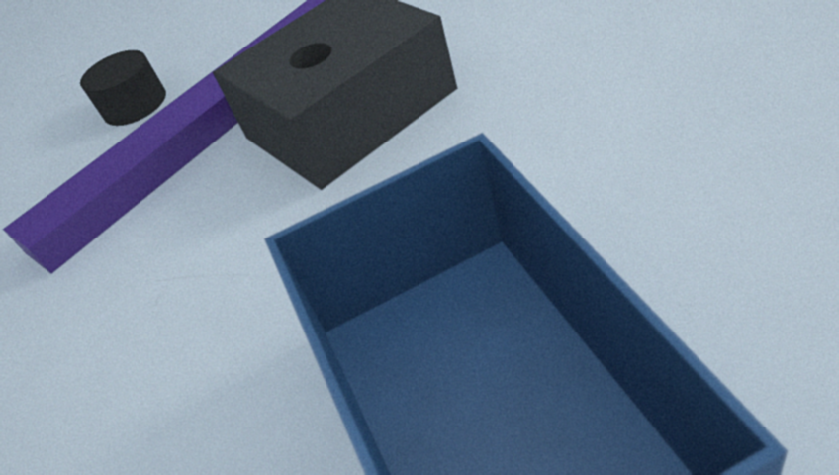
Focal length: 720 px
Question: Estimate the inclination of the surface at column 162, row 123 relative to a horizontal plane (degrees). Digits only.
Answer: 0

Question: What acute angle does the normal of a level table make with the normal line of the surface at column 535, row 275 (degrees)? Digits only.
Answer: 88

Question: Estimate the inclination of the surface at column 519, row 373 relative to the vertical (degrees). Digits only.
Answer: 90

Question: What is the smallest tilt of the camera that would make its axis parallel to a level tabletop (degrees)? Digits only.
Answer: 45

